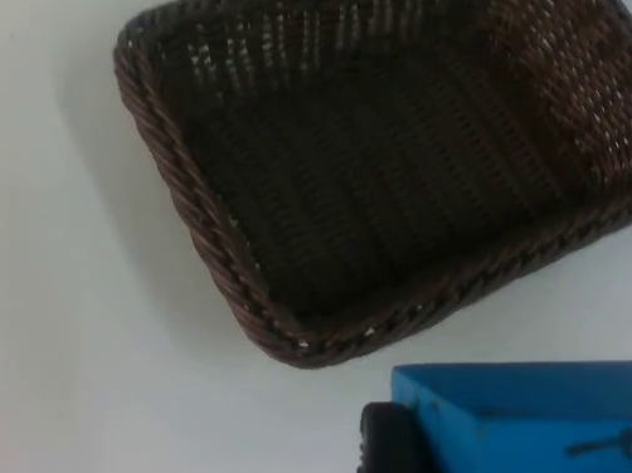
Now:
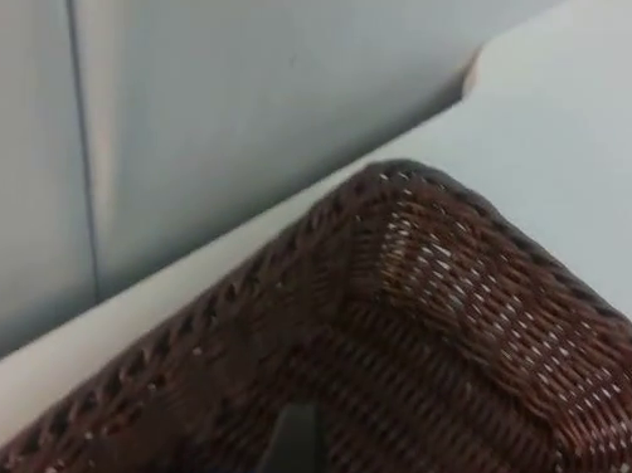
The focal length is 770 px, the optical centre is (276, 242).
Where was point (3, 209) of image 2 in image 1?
out of view
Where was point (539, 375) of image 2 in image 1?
[594, 115]
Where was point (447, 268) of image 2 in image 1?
[548, 16]
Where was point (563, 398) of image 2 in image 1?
[608, 136]
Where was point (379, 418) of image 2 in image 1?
[461, 108]
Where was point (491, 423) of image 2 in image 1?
[544, 141]
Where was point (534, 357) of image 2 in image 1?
[594, 99]
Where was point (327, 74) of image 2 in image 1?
out of view
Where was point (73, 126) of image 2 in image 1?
out of view
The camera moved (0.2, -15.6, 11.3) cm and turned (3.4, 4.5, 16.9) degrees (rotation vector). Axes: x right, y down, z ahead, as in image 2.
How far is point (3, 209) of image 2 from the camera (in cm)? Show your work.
In image 1: out of view, so can't triangulate
Depth ≈ 31.8 cm
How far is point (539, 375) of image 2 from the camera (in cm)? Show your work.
In image 1: (594, 115)
Lens distortion: small
Without the rotation = (594, 115) rotated by (-3.4, -4.5, -16.9) degrees = (481, 89)
Shift in y = 89 - 375 = -286 px
Pixels from centre = 89 - 242 = -153 px
Depth = (focal length · move down - pixels from centre · move ahead) / shift = (770 · (-15.6) - (-153) · 11.3) / (-286) = (-12012 - (-1728.9)) / (-286) = -10283.1 / (-286) = 36.0 cm
